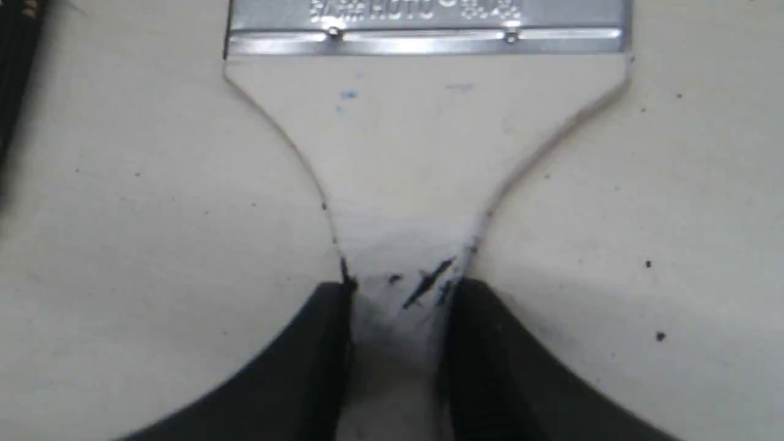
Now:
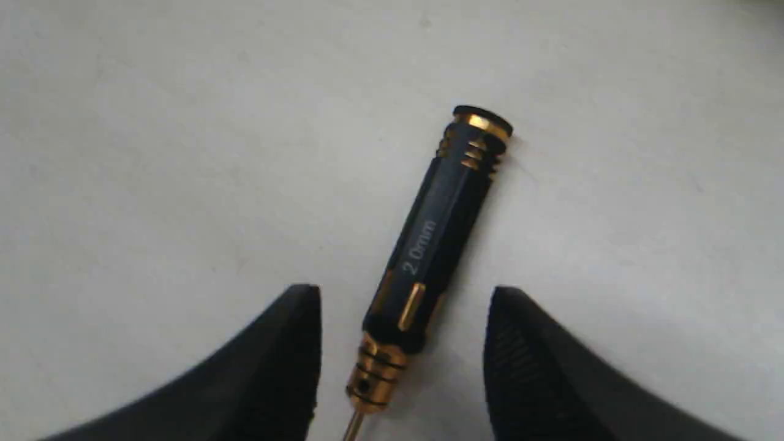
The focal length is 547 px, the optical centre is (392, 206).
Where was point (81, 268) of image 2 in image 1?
out of view
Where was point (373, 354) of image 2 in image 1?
out of view
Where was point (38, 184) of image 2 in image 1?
out of view
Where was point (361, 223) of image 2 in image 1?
out of view
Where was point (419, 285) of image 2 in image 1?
out of view
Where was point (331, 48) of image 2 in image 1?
out of view
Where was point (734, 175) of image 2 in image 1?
out of view
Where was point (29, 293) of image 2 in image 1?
out of view
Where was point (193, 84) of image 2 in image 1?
out of view
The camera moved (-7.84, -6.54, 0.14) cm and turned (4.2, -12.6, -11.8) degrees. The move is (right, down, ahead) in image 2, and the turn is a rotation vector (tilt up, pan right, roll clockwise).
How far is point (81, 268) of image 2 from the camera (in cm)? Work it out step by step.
In image 1: out of view, so can't triangulate
Depth by eye ≈ 20.6 cm
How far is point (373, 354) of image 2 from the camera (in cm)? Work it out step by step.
In image 1: out of view, so can't triangulate
Depth by eye ≈ 14.4 cm
